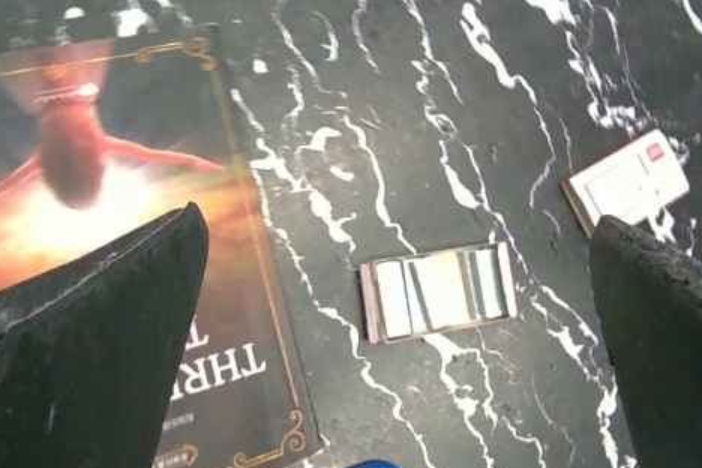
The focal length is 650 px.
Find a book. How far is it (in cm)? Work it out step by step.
Pixel: (632, 183)
Edges: (608, 154), (645, 218)
Size in the image = √((645 − 608)² + (218 − 154)²) = 74 px
Real size ≈ 4.1 cm
Distance from the camera = focal length × real size / size in the image = 650 × 4.1 / 74 = 36.0 cm
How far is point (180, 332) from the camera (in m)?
0.14
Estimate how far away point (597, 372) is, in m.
0.35
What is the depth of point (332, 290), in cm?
31.7
